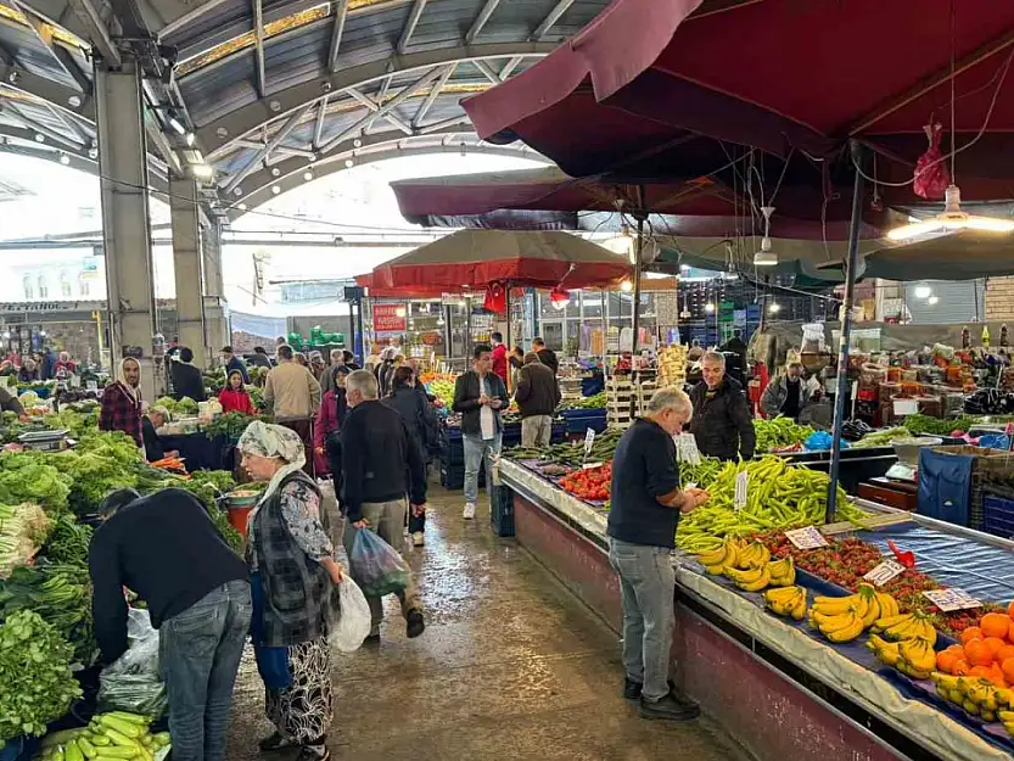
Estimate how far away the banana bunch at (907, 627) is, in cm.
325.2
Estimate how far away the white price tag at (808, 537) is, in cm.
438.7
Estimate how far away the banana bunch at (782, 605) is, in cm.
370.7
